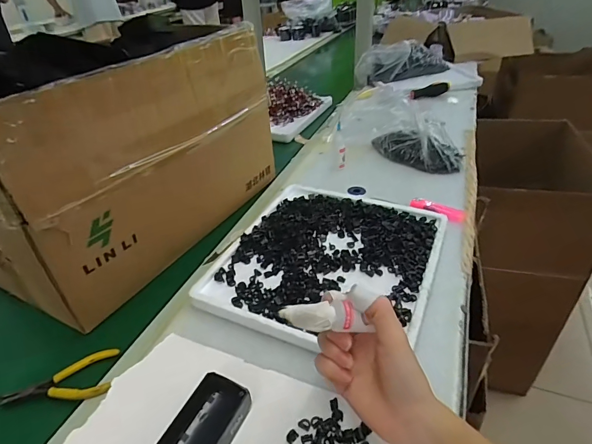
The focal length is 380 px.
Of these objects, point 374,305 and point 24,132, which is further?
point 24,132

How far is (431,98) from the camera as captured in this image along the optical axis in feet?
3.311

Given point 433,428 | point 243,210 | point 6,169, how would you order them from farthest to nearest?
point 243,210, point 6,169, point 433,428

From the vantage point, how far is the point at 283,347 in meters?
0.389

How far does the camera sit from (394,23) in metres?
1.435

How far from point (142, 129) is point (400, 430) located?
1.252ft

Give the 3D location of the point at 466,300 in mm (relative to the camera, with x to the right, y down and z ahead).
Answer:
(200, 92, 442)

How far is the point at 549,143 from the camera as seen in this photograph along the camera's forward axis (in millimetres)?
1024

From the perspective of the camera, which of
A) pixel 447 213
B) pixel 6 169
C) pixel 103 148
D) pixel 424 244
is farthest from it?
pixel 447 213

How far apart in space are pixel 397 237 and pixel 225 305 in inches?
9.40

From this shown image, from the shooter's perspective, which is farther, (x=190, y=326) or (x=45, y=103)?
(x=190, y=326)

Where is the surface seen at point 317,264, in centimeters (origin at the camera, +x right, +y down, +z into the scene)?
(2.6, 5.3, 47.1)

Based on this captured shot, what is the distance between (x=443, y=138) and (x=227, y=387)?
595mm

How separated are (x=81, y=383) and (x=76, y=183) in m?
0.202

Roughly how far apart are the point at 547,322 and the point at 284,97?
85.2 centimetres

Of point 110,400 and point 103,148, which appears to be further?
point 103,148

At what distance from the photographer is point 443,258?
47.5cm

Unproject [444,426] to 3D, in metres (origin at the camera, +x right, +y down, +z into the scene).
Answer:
(0.105, 0.145, 0.266)

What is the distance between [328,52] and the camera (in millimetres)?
1928

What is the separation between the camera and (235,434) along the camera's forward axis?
1.034 feet

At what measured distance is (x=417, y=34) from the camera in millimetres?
1314

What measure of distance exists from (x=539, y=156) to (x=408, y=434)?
107.8 centimetres

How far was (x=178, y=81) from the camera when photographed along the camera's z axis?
0.448 metres
